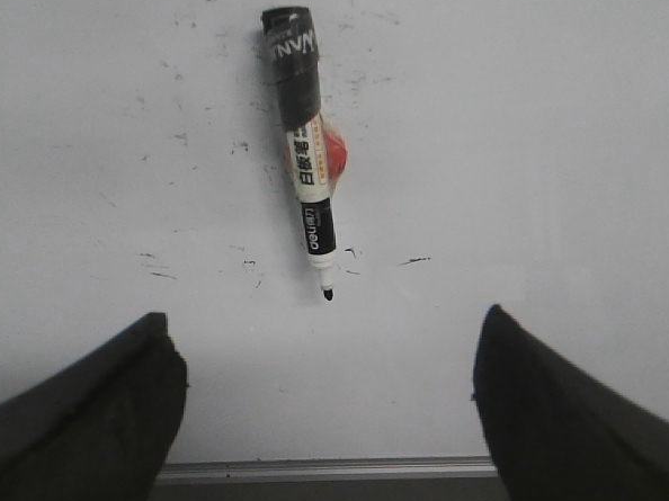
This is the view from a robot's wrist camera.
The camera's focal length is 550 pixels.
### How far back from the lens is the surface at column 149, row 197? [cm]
27.5 centimetres

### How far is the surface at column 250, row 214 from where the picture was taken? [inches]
11.1 inches

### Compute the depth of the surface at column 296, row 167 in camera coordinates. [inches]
9.6 inches

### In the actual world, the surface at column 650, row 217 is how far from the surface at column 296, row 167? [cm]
18.8 centimetres

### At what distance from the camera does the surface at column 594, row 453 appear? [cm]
7.6 centimetres

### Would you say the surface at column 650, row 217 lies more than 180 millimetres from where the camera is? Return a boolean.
True

